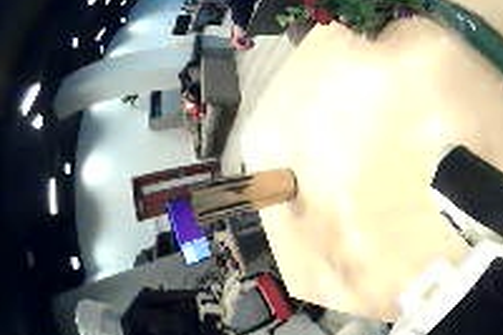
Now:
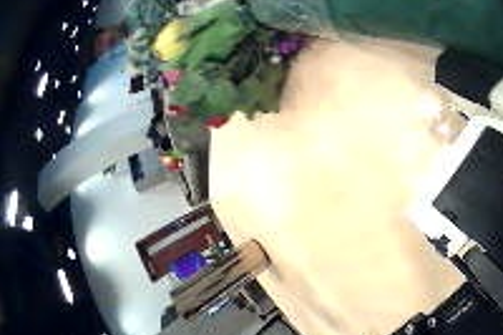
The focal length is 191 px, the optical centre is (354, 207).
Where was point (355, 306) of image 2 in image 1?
[389, 233]
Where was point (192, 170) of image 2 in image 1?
[211, 123]
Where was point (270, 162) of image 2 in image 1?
[354, 88]
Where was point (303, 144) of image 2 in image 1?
[398, 76]
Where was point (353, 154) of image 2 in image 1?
[441, 87]
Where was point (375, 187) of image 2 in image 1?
[453, 111]
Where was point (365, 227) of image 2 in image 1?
[434, 143]
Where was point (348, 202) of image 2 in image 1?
[425, 122]
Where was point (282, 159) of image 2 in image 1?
[370, 86]
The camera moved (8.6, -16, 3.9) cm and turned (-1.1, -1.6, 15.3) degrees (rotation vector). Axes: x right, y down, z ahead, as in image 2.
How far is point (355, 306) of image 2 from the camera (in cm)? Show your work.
In image 1: (389, 233)
Lens distortion: too large to triangulate
Depth by eye ≈ 33.0 cm
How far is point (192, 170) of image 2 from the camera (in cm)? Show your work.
In image 1: (211, 123)
Lens distortion: too large to triangulate
Depth by eye ≈ 229.4 cm
